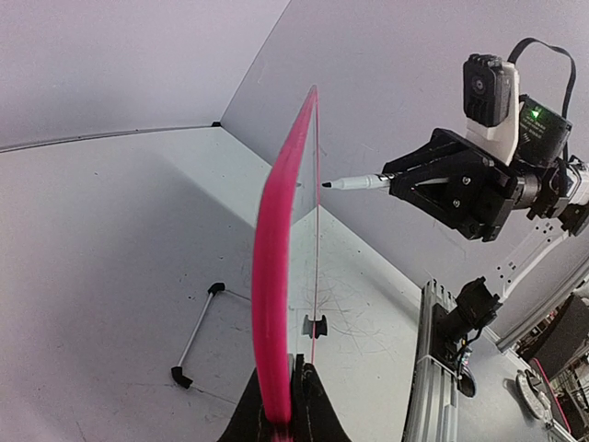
**Question:** Fingertips to the marker, what's the distance? (in cm) Roughly is fine. Return JSON.
**Answer:** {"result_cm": 16}

